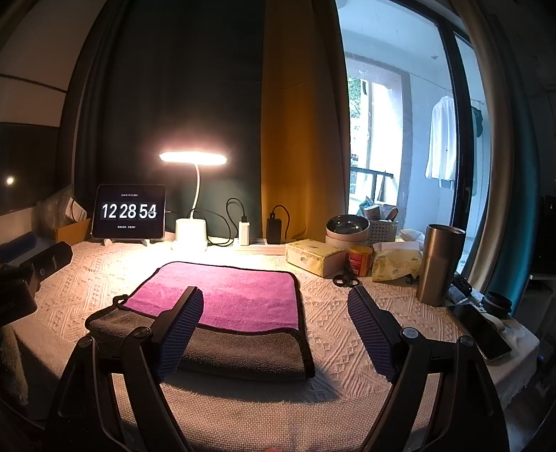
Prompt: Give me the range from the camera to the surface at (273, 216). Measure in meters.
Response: 0.61

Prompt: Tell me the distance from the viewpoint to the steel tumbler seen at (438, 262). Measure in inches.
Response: 13

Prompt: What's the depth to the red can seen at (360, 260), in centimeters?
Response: 47

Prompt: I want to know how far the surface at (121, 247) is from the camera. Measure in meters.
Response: 0.51

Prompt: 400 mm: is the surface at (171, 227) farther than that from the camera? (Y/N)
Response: Y

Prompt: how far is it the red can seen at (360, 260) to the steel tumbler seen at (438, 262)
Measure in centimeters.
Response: 19

